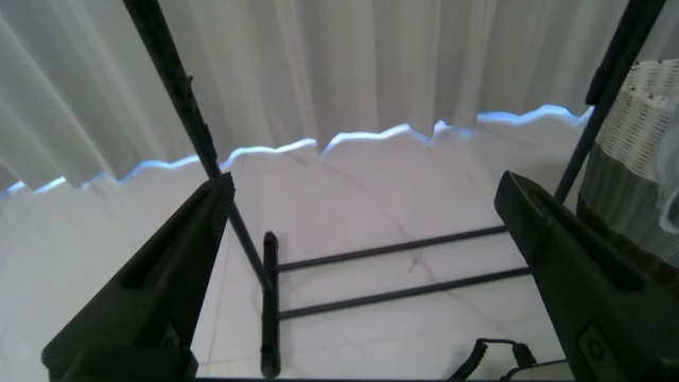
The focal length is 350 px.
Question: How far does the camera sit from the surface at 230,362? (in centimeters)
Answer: 77 centimeters

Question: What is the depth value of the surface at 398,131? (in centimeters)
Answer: 138 centimeters

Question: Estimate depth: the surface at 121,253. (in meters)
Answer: 1.05 meters

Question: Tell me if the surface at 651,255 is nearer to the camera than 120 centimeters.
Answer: yes

